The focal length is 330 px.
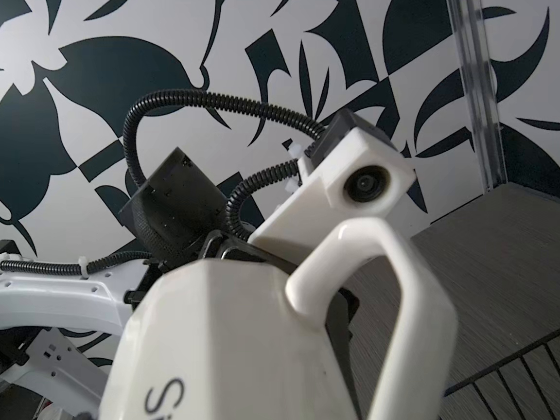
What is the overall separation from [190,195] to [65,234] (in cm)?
53.6

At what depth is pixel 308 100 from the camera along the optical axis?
0.659 meters

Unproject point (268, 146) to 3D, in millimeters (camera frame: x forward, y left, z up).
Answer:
(666, 30, 116)

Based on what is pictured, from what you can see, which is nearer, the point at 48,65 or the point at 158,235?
the point at 158,235

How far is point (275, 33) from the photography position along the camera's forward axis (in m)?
0.605

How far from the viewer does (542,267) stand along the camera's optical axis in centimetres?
55.7

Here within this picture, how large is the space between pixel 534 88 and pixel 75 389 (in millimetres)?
824

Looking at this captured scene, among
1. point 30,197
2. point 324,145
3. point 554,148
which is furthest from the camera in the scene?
point 554,148

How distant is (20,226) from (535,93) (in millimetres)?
963

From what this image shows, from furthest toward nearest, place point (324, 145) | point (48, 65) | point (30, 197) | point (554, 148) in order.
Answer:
point (554, 148)
point (30, 197)
point (48, 65)
point (324, 145)

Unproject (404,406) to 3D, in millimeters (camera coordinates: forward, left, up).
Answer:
(62, -23, -34)

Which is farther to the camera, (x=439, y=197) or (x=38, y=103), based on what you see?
(x=439, y=197)

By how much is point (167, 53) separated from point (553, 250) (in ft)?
2.270

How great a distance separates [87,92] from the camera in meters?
0.547

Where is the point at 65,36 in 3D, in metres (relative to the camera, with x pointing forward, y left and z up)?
(0.515, 0.355, 0.267)

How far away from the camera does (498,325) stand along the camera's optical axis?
1.673 feet

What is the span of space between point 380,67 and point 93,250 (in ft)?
2.174

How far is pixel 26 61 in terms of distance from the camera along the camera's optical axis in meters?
0.509

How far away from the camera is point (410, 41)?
67.5cm

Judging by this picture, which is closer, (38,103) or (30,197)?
(38,103)

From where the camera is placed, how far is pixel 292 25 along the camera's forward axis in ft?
2.001

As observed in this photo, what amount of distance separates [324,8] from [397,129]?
26.1cm

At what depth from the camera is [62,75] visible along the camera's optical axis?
52.9 cm
